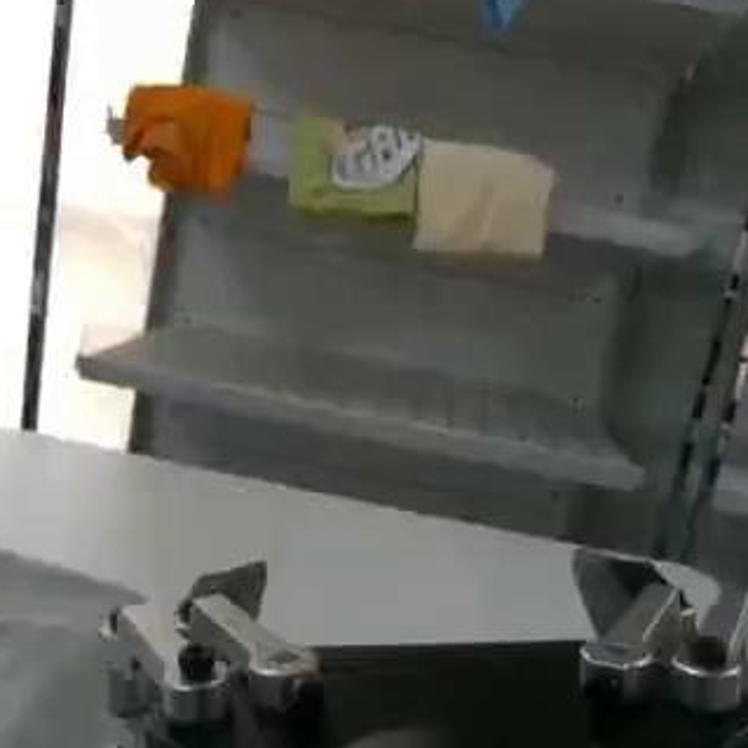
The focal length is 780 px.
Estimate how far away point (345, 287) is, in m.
1.536
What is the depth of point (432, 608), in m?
0.503
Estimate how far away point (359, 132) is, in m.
1.133
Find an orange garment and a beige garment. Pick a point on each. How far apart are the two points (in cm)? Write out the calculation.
Orange garment: pixel (188, 125), depth ≈ 112.0 cm
Beige garment: pixel (484, 184), depth ≈ 112.6 cm
Difference across the image ≈ 43.6 cm
Depth difference = 112.6 - 112.0 = 0.6 cm
Distance = √(difference across the image² + depth difference²) = √(43.6² + 0.6²) = 43.6 cm
